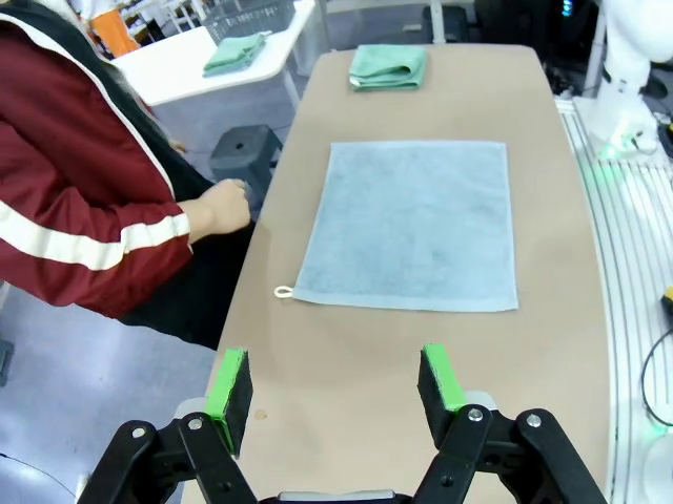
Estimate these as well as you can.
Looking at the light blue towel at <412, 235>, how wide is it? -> about 338 mm
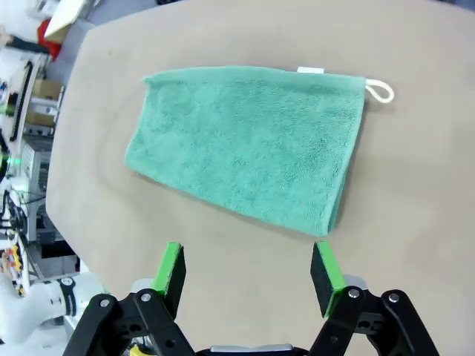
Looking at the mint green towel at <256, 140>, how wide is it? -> about 174 mm
